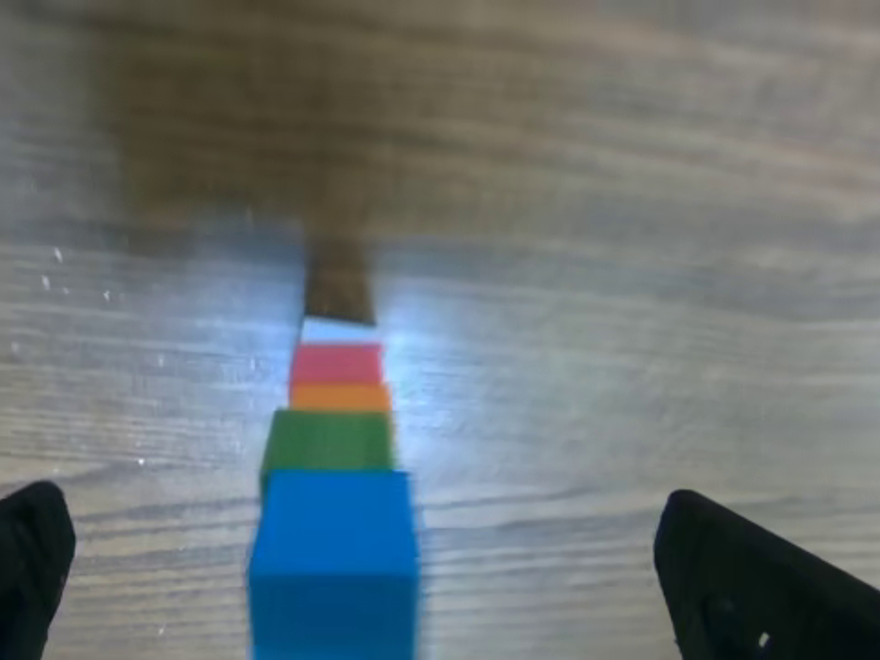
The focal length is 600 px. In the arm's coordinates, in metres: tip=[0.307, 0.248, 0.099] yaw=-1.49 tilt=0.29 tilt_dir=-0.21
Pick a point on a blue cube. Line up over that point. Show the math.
Blue cube: at (336, 556)
Spot straight below the gripper: (365, 480)
Offset right in the picture ≈ -0.004 m
Offset up in the picture ≈ -0.005 m
Picture right, in the arm's axes = (cos(yaw), sin(yaw)) = (cos(-1.49), sin(-1.49)) = (0.081, -0.997)
Picture up, in the arm's axes = (-sin(yaw), cos(yaw)) = (0.997, 0.081)
Move = offset right × picture right + offset up × picture up = -0.004 × (0.081, -0.997) + (-0.005) × (0.997, 0.081) = (-0.005, 0.004) m
Goal = tip + move = (0.307, 0.248) + (-0.005, 0.004) = (0.302, 0.252) m
Distance to move = √((-0.005)² + 0.004²) = 0.006 m
Lined up to begin with (within 0.02 m)? 0.006 < 0.02, so yes
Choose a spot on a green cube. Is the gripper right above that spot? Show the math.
Green cube: at (319, 440)
Spot straight below the gripper: (365, 480)
Offset right in the picture ≈ -0.009 m
Offset up in the picture ≈ -0.001 m
Picture right, in the arm's axes = (cos(yaw), sin(yaw)) = (cos(-1.49), sin(-1.49)) = (0.081, -0.997)
Picture up, in the arm's axes = (-sin(yaw), cos(yaw)) = (0.997, 0.081)
Move = offset right × picture right + offset up × picture up = -0.009 × (0.081, -0.997) + (-0.001) × (0.997, 0.081) = (-0.002, 0.009) m
Goal = tip + move = (0.307, 0.248) + (-0.002, 0.009) = (0.305, 0.257) m
Distance to move = √((-0.002)² + 0.009²) = 0.009 m
Lined up (within 0.02 m)? 0.009 < 0.02, so yes
